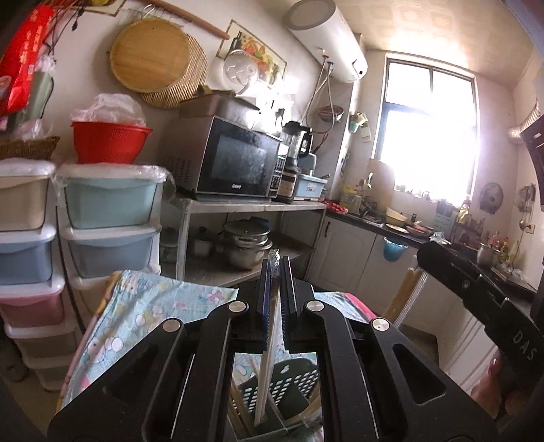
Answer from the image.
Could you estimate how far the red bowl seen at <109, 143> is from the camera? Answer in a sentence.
Along the camera's viewing axis, the red bowl seen at <109, 143> is 402mm out.
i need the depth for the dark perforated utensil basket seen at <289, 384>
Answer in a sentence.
The dark perforated utensil basket seen at <289, 384> is at a depth of 227mm.
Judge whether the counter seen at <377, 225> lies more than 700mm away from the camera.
yep
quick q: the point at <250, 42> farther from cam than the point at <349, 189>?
nope
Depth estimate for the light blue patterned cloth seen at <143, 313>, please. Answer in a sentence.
Looking through the camera, the light blue patterned cloth seen at <143, 313> is about 379mm away.
